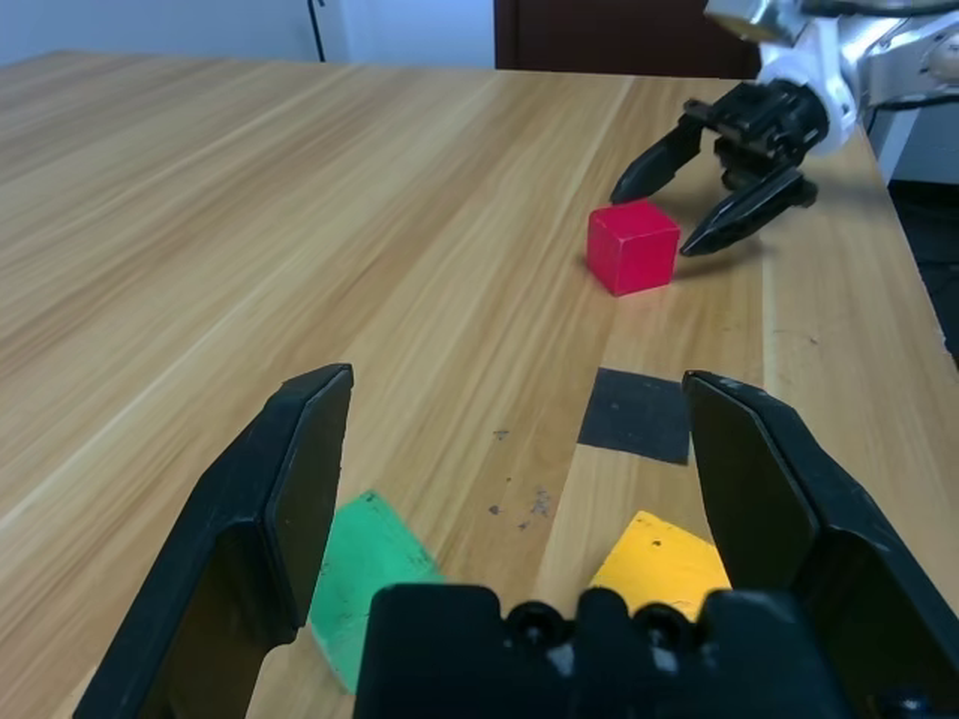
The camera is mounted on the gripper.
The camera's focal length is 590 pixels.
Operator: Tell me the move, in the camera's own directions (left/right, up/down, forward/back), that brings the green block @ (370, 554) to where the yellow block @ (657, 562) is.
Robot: 3.6 in to the right, 0.0 in down, 0.2 in back
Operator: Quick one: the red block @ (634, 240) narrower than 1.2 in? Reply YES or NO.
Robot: NO
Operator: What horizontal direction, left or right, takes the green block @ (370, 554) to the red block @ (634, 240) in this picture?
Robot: right
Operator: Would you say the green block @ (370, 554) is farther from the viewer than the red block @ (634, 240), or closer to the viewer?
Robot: closer
